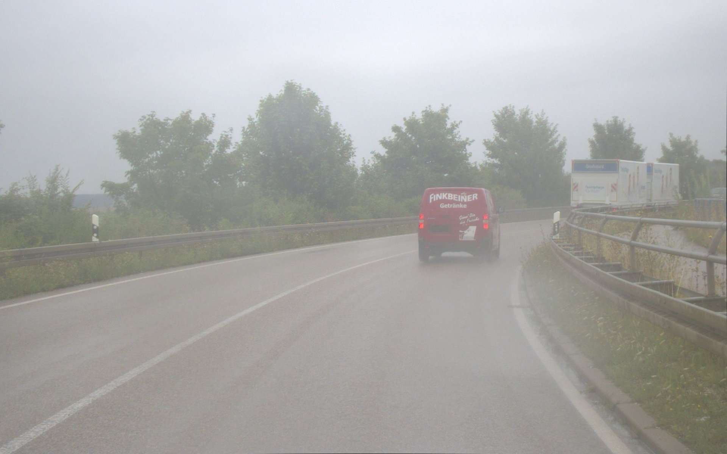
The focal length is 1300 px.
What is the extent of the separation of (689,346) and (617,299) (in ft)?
9.39

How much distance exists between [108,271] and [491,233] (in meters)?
10.7

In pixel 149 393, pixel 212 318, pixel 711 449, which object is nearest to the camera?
pixel 711 449

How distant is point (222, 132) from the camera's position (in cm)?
4508

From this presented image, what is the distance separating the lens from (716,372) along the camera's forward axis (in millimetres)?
9785

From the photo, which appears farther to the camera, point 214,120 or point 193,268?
point 214,120

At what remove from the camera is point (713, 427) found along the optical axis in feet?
25.4

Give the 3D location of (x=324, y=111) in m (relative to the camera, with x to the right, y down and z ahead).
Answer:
(-1.62, -4.85, 57.10)

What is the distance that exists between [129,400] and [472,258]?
2236 centimetres

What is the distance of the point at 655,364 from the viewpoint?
33.3 ft

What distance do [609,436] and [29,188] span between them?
28772mm

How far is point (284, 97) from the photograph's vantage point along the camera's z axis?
57736 mm

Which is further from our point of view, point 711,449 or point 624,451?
point 624,451

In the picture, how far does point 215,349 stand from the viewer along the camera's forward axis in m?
13.6

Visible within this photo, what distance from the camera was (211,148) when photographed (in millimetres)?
43109

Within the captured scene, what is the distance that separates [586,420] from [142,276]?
17.8 m

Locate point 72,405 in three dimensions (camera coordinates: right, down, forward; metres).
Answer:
(-2.15, 1.36, 9.66)

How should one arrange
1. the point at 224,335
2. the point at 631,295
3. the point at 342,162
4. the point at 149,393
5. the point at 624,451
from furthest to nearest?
the point at 342,162
the point at 224,335
the point at 631,295
the point at 149,393
the point at 624,451

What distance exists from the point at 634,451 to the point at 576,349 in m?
5.07

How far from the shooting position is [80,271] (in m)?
23.6

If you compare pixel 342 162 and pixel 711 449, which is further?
pixel 342 162

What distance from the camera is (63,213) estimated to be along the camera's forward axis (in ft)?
120

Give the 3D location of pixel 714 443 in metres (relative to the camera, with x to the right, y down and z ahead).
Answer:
(2.02, 1.26, 7.41)
